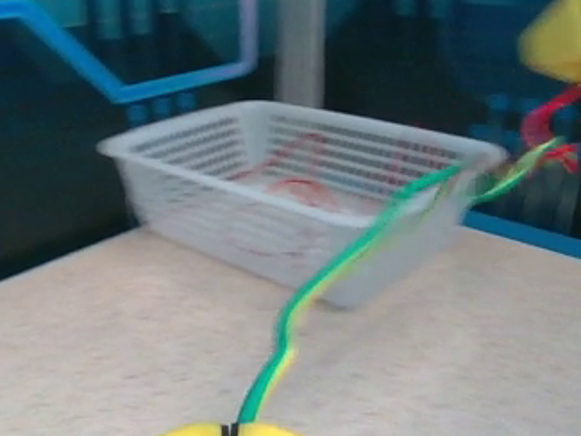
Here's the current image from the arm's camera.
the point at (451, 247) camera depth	74.3 centimetres
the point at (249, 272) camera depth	68.3 centimetres
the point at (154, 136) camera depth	77.6 centimetres
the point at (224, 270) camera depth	68.7 centimetres
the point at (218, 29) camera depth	83.7 centimetres
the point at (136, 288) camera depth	65.2 centimetres
